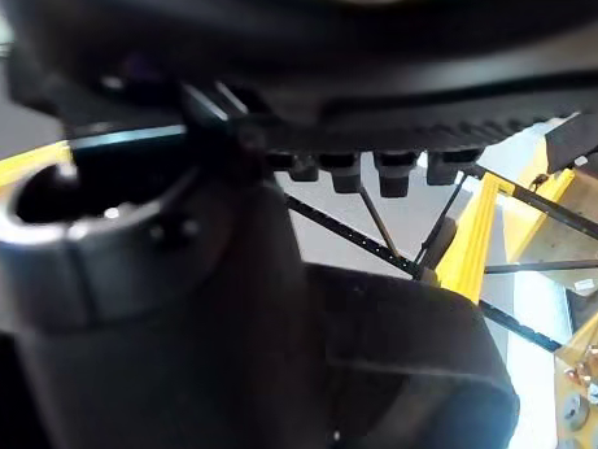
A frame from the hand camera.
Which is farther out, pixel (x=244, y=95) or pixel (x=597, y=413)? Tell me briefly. In this photo, of pixel (x=244, y=95) and pixel (x=597, y=413), the more distant one is pixel (x=597, y=413).
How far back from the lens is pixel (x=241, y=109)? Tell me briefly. The depth of pixel (x=241, y=109) is 6 cm.
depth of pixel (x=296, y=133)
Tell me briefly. From the viewpoint of this photo, pixel (x=296, y=133) is 7 cm away.
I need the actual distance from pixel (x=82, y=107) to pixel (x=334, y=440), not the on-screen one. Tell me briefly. Pixel (x=334, y=440) lies at a distance from pixel (x=82, y=107) of about 8 cm.
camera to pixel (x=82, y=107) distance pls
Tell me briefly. Pixel (x=82, y=107) lies at roughly 6 cm from the camera.
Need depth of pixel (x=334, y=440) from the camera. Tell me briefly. From the viewpoint of this photo, pixel (x=334, y=440) is 8 cm away.
